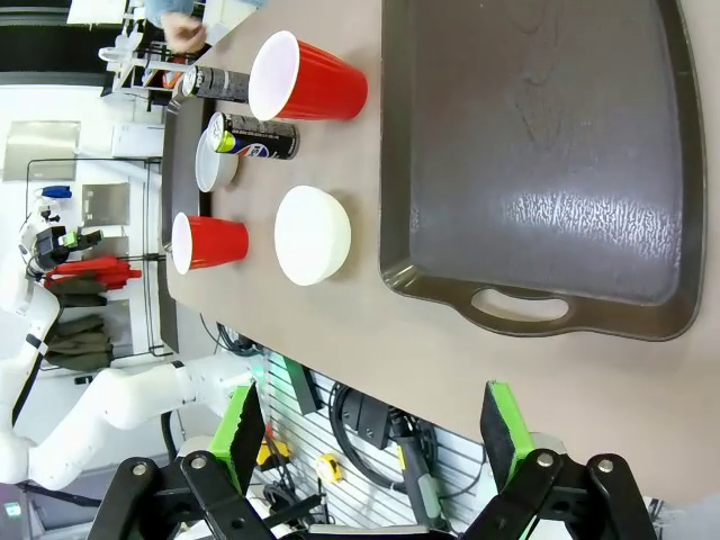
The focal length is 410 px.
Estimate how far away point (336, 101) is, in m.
0.40
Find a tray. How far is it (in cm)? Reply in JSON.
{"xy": [543, 160], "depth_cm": 29.1}
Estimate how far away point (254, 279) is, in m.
0.64
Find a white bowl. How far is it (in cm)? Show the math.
Pixel: (311, 222)
Edges: (312, 187), (312, 284)
Size in the image = 284 - 187 = 97 px
True size ≈ 10.5 cm
Depth = focal length * true size / size in the image = 410 * 10.5 / 97 = 44.4 cm
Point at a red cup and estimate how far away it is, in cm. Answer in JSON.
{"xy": [298, 81], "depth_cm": 35.1}
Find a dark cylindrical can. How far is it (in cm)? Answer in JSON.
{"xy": [233, 134], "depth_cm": 45.9}
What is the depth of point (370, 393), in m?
0.47
